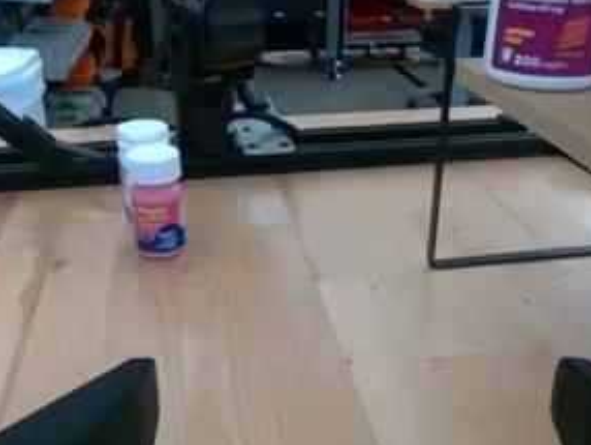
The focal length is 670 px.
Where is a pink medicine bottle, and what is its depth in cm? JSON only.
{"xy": [151, 162], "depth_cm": 46.4}
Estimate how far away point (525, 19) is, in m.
0.334
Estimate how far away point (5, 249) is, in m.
0.514
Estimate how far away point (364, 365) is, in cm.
38.2
